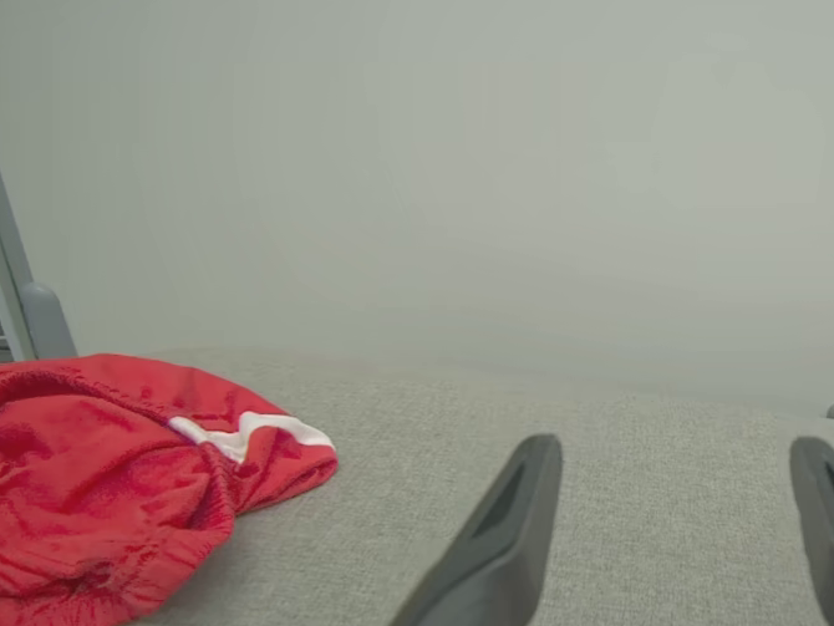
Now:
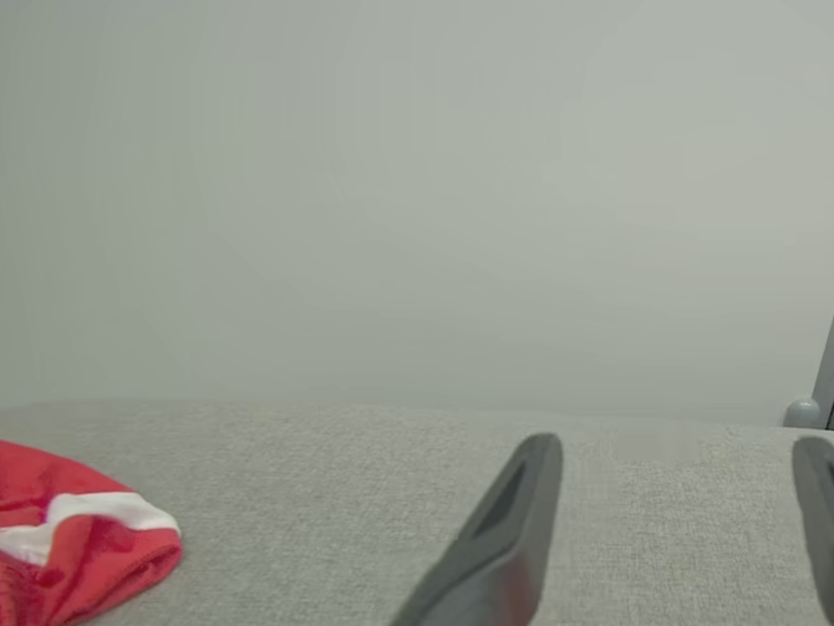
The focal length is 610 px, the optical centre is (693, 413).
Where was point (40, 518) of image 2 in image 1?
[233, 427]
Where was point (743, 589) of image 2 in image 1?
[779, 533]
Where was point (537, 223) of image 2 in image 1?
[613, 221]
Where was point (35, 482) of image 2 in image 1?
[222, 402]
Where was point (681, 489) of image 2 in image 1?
[731, 455]
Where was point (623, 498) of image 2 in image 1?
[681, 457]
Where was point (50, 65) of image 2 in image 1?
[207, 60]
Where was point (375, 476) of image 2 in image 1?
[480, 422]
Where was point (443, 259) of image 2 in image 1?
[528, 249]
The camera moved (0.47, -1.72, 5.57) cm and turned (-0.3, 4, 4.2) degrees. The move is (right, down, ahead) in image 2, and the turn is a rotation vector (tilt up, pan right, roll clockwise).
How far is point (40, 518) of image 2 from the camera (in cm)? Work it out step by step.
In image 1: (233, 427)
Lens distortion: too large to triangulate
Estimated depth ≈ 21.9 cm
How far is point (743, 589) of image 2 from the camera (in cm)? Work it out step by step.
In image 1: (779, 533)
Lens distortion: small
Without the rotation = (779, 533) rotated by (0.3, -4, -4.2) degrees = (744, 524)
Disparity in y = 524 - 589 = -65 px
Pixels from centre = 524 - 413 = 111 px
Depth = (focal length · move down - pixels from centre · move ahead) / disparity = (610 · (-1.72) - 111 · 5.57) / (-65) = (-1049.2 - 618.27) / (-65) = -1667.47 / (-65) = 25.7 cm
